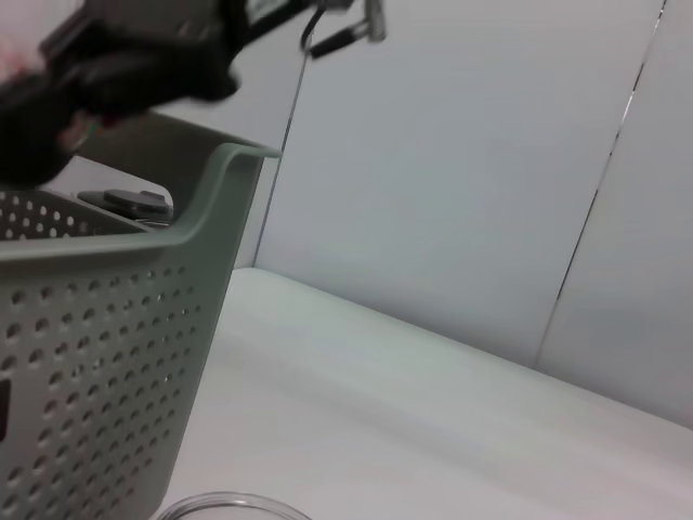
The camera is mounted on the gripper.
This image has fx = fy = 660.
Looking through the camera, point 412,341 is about 747 millimetres away.
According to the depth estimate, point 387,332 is 753 millimetres from the camera.
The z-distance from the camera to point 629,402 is 769 millimetres.
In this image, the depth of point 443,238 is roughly 814 millimetres.
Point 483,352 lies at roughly 787 millimetres from the camera.
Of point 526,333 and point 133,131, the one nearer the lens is point 133,131.
